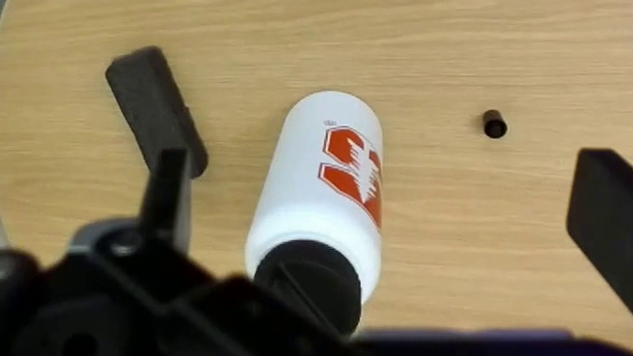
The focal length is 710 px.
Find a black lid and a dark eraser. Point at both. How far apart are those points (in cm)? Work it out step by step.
Black lid: at (305, 270), depth ≈ 41.6 cm
Dark eraser: at (143, 87), depth ≈ 63.5 cm
Gap in the image plane ≈ 16.8 cm
Depth gap = 63.5 − 41.6 = 21.9 cm
Total distance = √(gap in the image plane² + depth gap²) = √(16.8² + 21.9²) = 27.6 cm
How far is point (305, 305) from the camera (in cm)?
41.8
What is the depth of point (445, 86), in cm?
60.7
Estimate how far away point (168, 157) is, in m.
0.151
